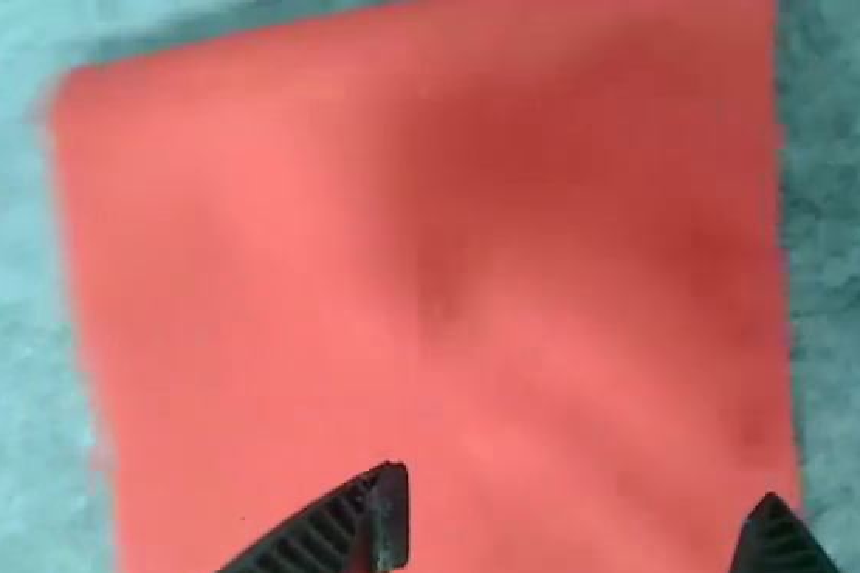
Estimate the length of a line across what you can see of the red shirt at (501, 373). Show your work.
Real size ≈ 17.5 cm
Opposite edges: (94, 396), (787, 358)
Apparent size = sqrt((787 - 94)^2 + (396 - 358)^2) = 694 px
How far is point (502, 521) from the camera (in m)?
0.17
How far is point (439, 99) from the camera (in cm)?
14.8
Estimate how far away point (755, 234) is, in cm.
15.1
